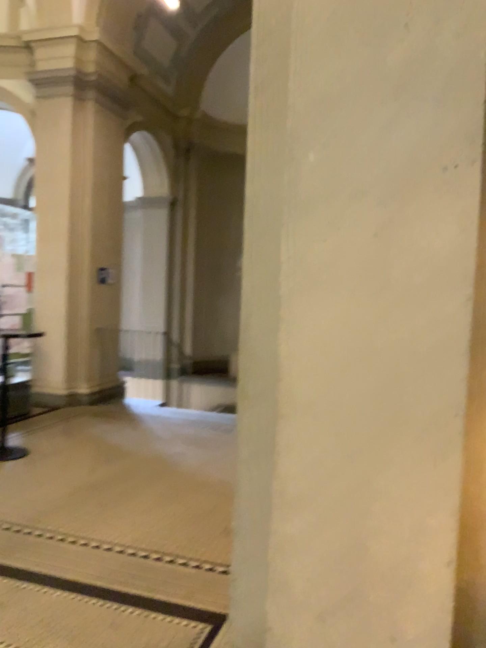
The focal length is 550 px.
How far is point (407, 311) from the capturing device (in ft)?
5.03

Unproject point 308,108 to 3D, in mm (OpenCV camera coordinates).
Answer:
(189, -623, 1594)

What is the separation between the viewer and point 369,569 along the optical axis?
159 cm

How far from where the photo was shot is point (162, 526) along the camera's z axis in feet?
11.5

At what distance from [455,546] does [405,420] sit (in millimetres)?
455

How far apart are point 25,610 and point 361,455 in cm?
194

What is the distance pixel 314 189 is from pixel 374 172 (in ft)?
0.58

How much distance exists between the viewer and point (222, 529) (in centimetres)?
351

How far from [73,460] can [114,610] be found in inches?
92.7

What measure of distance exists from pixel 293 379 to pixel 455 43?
1028mm

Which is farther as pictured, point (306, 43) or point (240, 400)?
point (240, 400)

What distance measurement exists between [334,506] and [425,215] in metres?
0.88

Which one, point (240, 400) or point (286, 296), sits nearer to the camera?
point (286, 296)

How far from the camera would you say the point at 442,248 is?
1.50 m

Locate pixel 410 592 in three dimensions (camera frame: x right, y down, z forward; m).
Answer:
(0.47, 0.77, 1.55)

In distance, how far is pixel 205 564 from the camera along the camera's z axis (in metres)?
3.04

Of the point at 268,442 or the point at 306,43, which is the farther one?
the point at 268,442

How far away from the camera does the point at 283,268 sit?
5.43 ft

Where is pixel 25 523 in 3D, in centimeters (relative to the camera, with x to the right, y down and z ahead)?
(-140, 129, 348)

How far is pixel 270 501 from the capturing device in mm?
1704

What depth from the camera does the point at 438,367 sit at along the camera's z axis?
1519 mm

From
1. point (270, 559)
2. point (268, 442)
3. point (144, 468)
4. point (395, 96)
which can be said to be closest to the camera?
point (395, 96)

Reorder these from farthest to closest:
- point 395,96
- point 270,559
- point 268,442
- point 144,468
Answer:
point 144,468 > point 268,442 > point 270,559 > point 395,96
